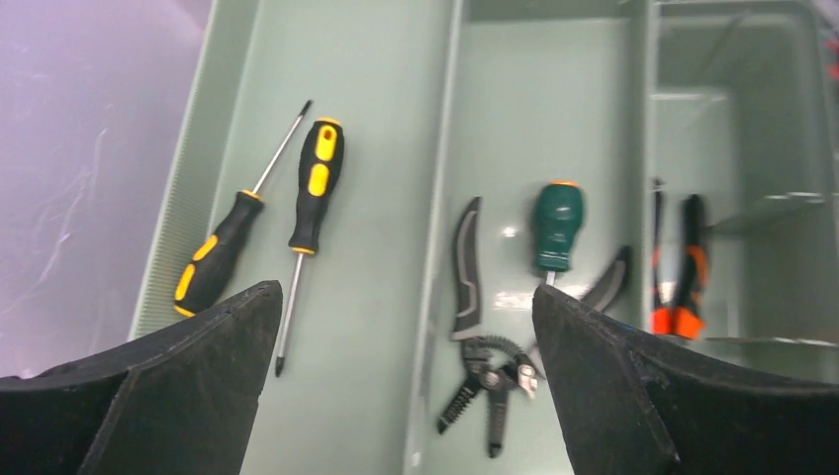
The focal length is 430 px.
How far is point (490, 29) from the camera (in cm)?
35.0
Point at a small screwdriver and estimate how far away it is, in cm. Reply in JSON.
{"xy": [322, 155], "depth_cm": 26.1}
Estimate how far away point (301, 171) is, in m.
0.26
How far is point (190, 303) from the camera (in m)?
0.25
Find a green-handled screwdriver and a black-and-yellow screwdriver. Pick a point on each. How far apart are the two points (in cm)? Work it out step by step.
Green-handled screwdriver: pixel (560, 208), depth: about 28.0 cm
Black-and-yellow screwdriver: pixel (208, 272), depth: about 25.5 cm
Offset in the image plane: about 22.3 cm
Depth offset = 28.0 - 25.5 = 2.5 cm
Straight-line distance = sqrt(offset in the image plane^2 + depth offset^2) = sqrt(22.3^2 + 2.5^2) = 22.4 cm
